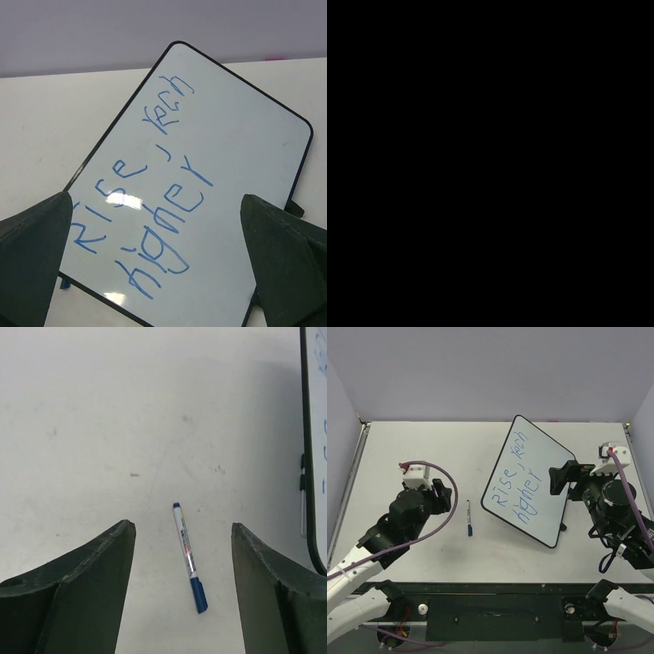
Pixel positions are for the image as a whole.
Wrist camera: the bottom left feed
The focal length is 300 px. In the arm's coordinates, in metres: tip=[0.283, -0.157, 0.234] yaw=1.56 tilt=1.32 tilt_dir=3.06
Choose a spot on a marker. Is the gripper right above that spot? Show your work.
Marker: pixel (189, 558)
Going straight down, the gripper lands at: (138, 584)
Gap right in the image ≈ 0.062 m
Gap up in the image ≈ 0.035 m
Image right, in the arm's axes = (cos(yaw), sin(yaw)) = (cos(1.56), sin(1.56)) = (0.011, 1.000)
Image up, in the arm's axes = (-sin(yaw), cos(yaw)) = (-1.000, 0.011)
Move = gap right * image right + gap up * image up = 0.062 * (0.011, 1.000) + 0.035 * (-1.000, 0.011) = (-0.034, 0.062) m
Goal = tip + move = (0.283, -0.157) + (-0.034, 0.062) = (0.249, -0.095) m
Length of the move = sqrt((-0.034)^2 + 0.062^2) = 0.071 m
Lined up (within 0.02 m)? 0.071 >= 0.02, so no
